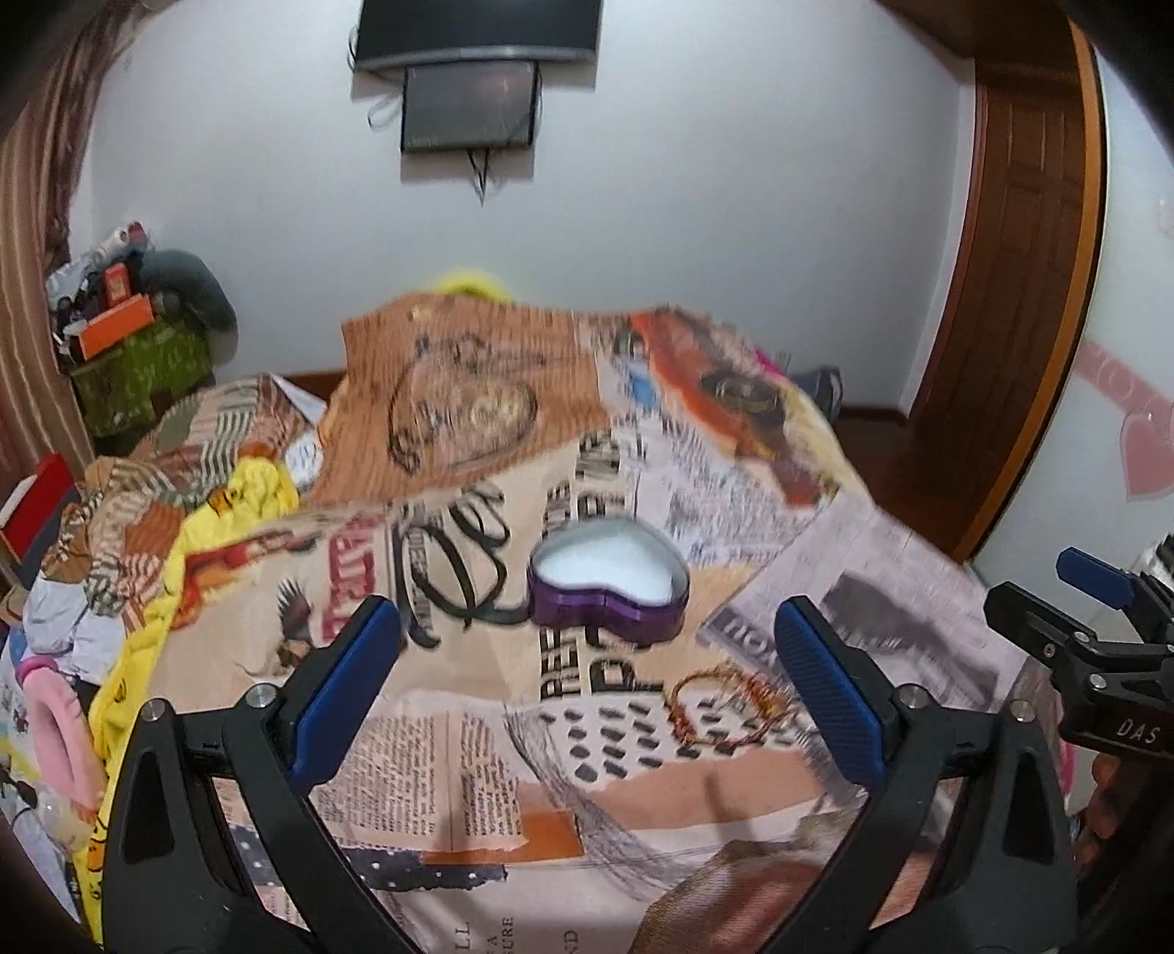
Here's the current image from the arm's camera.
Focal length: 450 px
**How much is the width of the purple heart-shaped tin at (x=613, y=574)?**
0.098 m

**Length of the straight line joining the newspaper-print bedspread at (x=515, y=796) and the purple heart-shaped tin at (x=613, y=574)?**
0.151 m

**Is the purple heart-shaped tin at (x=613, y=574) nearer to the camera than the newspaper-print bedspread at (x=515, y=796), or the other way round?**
The newspaper-print bedspread

